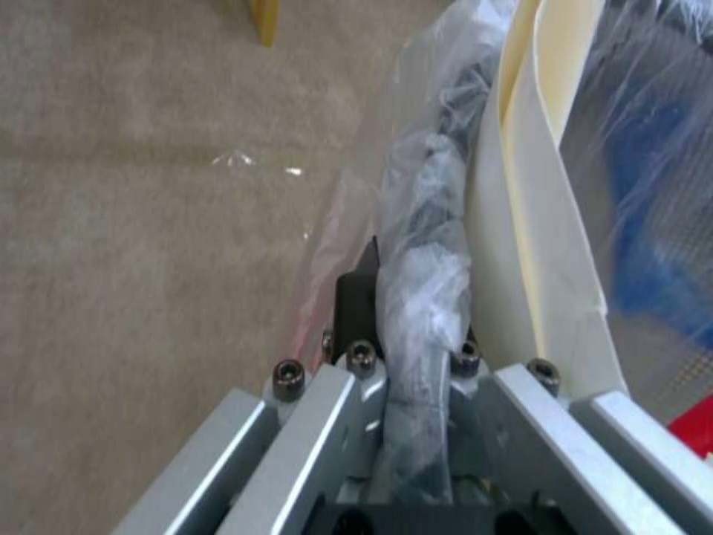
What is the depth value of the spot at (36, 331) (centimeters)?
43.7 cm
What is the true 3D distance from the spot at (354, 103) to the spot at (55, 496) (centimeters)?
78.4 cm
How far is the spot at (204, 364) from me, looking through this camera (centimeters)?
48.8 cm
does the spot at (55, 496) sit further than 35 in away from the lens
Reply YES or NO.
NO
